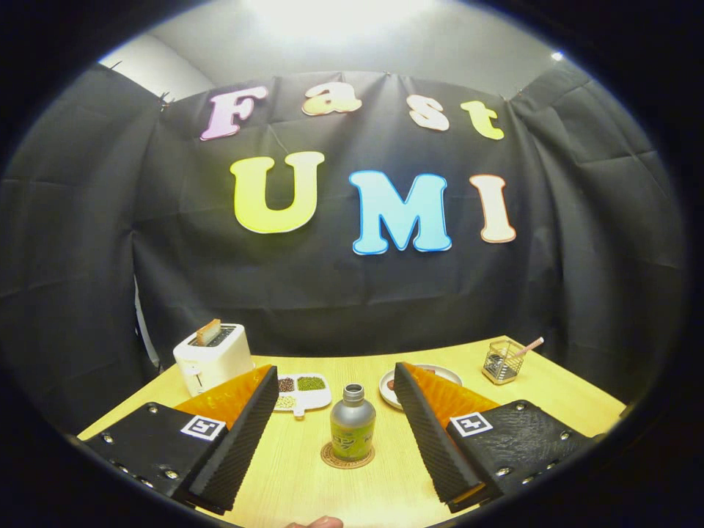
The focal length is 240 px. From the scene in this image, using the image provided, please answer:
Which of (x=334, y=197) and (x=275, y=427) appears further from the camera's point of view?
(x=334, y=197)

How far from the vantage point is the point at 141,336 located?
0.615 metres

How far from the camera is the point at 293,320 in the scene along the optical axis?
69.3cm

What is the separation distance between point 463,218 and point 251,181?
0.712 m

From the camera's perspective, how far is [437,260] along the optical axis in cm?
74.1

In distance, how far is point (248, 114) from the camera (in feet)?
2.273

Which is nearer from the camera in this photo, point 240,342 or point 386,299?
point 240,342

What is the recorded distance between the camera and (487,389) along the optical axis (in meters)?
0.411

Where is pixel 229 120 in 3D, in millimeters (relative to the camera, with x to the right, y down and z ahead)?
(-462, -652, 684)

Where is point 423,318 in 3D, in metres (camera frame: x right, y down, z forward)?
(0.233, 0.200, 0.736)

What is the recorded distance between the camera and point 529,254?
2.532 ft

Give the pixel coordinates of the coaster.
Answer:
(339, 463)

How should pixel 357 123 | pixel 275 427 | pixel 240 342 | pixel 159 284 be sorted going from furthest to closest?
pixel 357 123
pixel 159 284
pixel 240 342
pixel 275 427

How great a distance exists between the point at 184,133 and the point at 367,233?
883 millimetres

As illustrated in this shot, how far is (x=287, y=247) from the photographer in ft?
2.270

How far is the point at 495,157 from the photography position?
0.787m

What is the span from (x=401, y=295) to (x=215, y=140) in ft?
3.003

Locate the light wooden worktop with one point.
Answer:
(300, 484)

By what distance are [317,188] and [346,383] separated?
63.3cm
